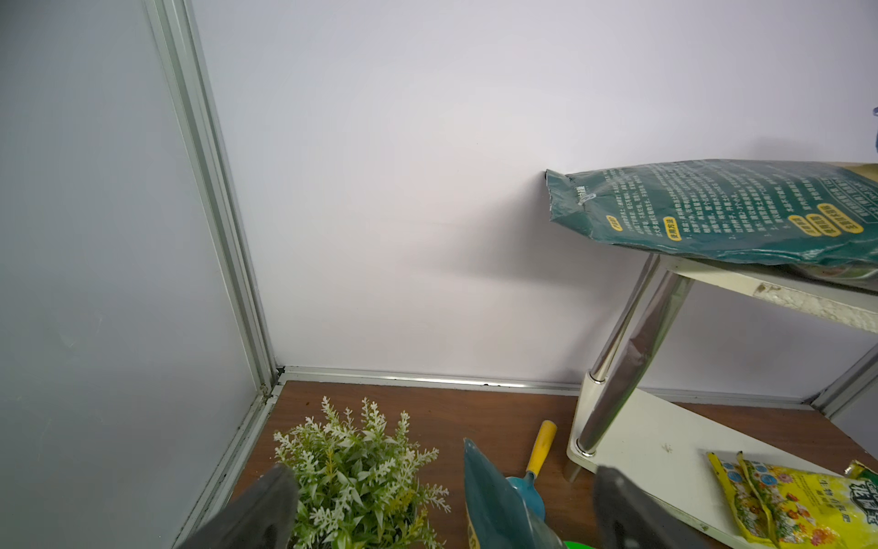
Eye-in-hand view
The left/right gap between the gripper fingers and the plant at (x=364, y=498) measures 5.9 centimeters left.
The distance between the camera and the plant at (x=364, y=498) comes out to 24.5 centimeters.
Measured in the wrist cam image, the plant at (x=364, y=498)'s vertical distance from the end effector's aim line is 16.1 centimeters down.
